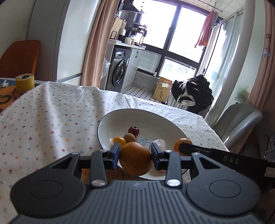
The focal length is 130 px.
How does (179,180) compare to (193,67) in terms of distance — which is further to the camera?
(193,67)

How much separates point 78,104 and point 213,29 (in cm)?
234.7

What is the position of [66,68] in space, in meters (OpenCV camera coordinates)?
(-0.532, -0.355, 0.822)

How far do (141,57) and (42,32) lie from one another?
224.8 cm

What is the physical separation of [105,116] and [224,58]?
1.59 metres

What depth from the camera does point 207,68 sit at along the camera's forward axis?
179.6 cm

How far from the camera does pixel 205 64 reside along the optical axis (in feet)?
6.34

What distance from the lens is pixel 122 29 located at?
5.693 feet

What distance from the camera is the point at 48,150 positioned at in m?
0.18

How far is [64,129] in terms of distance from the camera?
243 mm

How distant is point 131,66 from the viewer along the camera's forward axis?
2.22 m

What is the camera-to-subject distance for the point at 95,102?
1.228 ft

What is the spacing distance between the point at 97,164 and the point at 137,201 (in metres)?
0.04

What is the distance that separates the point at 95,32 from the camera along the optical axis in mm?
909

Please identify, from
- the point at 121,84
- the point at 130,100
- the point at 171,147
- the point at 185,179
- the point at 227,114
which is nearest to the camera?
the point at 185,179

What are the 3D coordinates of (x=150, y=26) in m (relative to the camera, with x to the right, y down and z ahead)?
(0.328, -1.926, 2.285)

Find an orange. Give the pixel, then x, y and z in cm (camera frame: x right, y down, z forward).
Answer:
(136, 160), at (0.0, 4.4, 11.8)

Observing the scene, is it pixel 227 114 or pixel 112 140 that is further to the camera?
pixel 227 114
